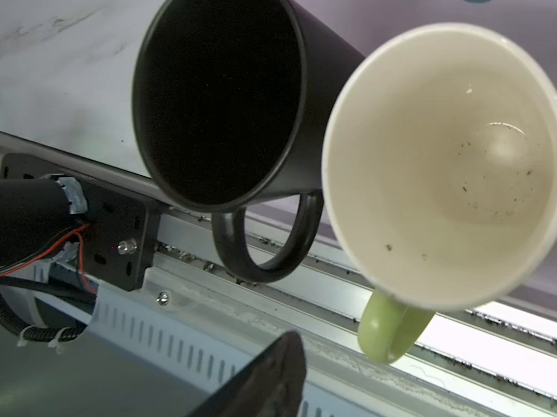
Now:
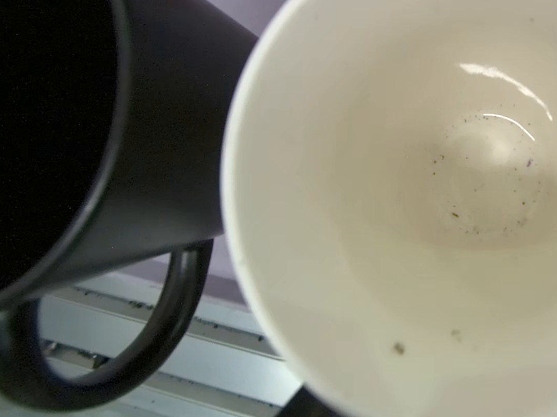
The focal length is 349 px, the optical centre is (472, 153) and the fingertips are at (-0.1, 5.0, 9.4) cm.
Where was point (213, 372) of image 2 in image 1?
[315, 291]
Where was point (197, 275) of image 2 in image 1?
[316, 212]
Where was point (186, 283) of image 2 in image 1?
[310, 216]
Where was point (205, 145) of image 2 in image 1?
[321, 133]
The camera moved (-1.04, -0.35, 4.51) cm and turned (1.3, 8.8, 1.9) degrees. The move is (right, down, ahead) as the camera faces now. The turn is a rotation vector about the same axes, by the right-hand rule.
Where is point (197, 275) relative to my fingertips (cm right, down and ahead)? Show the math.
In image 1: (316, 212)
Lens distortion: small
Corrected for the turn = (316, 212) rotated by (-1.3, -8.8, -1.9) degrees = (248, 232)
Parallax in x = 248 − 197 = 51 px
Pixels from centre = 248 − 472 = -224 px
Depth = (focal length × move right − pixels from centre × move ahead) ÷ parallax = (349 × (-1.04) − (-224) × 4.51) ÷ 51 = (-362.96 − (-1010.24)) ÷ 51 = 647.28 ÷ 51 = 12.7 cm
Right of the camera ≈ -10.0 cm
Down from the camera ≈ 4.2 cm
From the fingertips = (right, down, depth) − fingertips = (-10.0, 4.2, 12.7) − (-0.1, 5.0, 9.4) = (-9.9, -0.8, 3.3) cm
Would closing now pinch that exact spot? no
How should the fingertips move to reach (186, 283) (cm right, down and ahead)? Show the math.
In image 1: (310, 216)
Lens distortion: small
Corrected for the turn = (310, 216) rotated by (-1.3, -8.8, -1.9) degrees = (241, 237)
Parallax in x = 241 − 186 = 55 px
Pixels from centre = 241 − 472 = -231 px
Depth = (focal length × move right − pixels from centre × move ahead) ÷ parallax = (349 × (-1.04) − (-231) × 4.51) ÷ 55 = (-362.96 − (-1041.81)) ÷ 55 = 678.85 ÷ 55 = 12.3 cm
Right of the camera ≈ -10.1 cm
Down from the camera ≈ 4.3 cm
From the fingertips = (right, down, depth) − fingertips = (-10.1, 4.3, 12.3) − (-0.1, 5.0, 9.4) = (-10.0, -0.7, 2.9) cm
Would closing now pinch that exact spot? no
